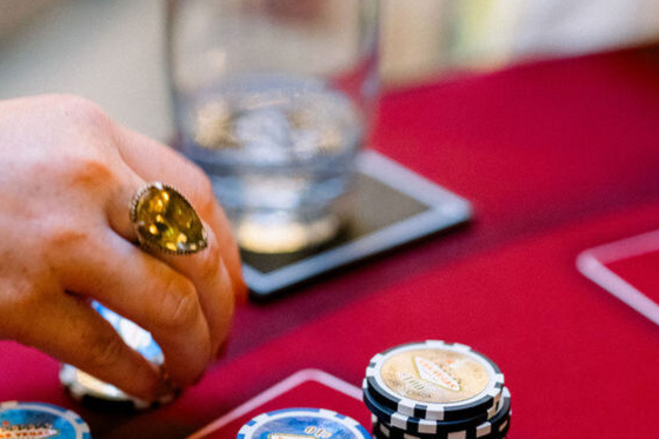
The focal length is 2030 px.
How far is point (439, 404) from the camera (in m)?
0.568
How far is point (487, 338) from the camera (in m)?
0.653
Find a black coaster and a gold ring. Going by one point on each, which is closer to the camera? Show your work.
Black coaster: pixel (366, 231), depth: about 71.4 cm
Gold ring: pixel (166, 220), depth: about 58.0 cm
Depths: 58.0 < 71.4
Closer: gold ring
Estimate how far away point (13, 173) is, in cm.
56.4
